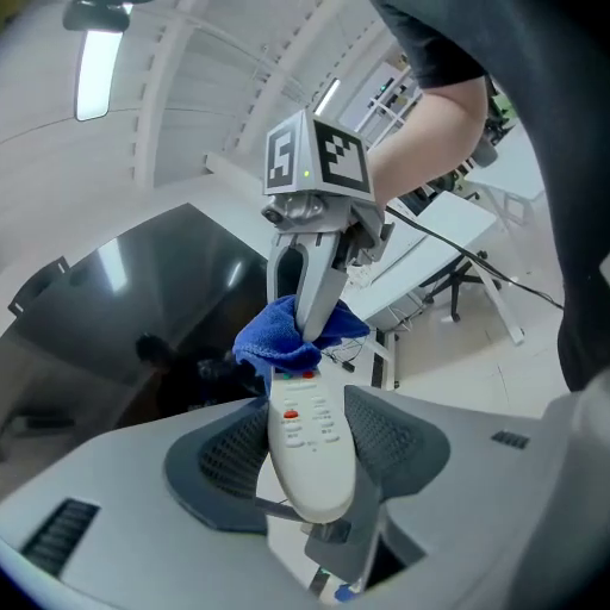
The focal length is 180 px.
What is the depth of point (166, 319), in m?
0.388
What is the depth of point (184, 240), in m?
0.517
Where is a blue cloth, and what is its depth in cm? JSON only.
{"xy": [269, 342], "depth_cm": 12.6}
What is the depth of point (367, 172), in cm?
11.5
